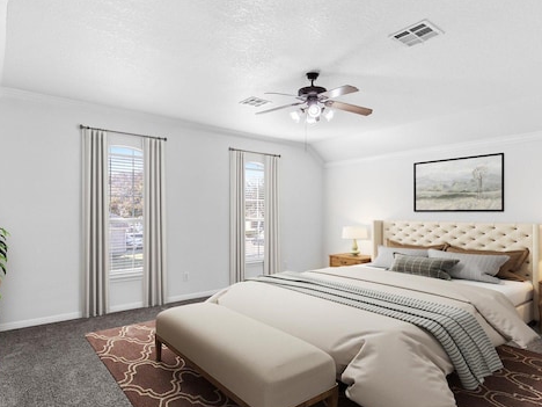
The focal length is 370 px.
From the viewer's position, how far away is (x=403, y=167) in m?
5.93

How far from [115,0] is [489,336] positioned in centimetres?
369

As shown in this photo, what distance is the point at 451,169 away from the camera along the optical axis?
17.5 ft

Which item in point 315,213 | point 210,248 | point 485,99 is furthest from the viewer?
point 315,213

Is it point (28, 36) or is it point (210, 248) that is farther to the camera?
point (210, 248)

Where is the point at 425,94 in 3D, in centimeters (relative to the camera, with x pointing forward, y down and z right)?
(403, -118, 168)

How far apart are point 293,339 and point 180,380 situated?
1.11 meters

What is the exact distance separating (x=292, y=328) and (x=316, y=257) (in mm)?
4422

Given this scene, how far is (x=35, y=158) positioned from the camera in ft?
14.0

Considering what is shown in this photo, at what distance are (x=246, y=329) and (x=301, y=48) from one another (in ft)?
7.16

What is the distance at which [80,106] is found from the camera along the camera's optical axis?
14.8 feet

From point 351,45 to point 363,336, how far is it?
2.15 metres

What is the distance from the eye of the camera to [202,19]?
2513 mm

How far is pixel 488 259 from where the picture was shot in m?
4.33

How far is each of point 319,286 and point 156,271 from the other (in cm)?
245

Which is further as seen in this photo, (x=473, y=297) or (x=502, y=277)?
(x=502, y=277)

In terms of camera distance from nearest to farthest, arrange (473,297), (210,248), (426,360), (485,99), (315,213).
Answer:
(426,360), (473,297), (485,99), (210,248), (315,213)

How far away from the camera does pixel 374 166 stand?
20.9 ft

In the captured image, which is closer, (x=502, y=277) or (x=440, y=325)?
(x=440, y=325)

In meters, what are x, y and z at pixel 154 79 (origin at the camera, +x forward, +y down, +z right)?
(3.65, -1.22, -1.14)

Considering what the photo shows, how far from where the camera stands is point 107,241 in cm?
466

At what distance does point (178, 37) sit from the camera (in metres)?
2.77

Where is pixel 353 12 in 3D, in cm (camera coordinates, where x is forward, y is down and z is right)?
(241, -124, 54)
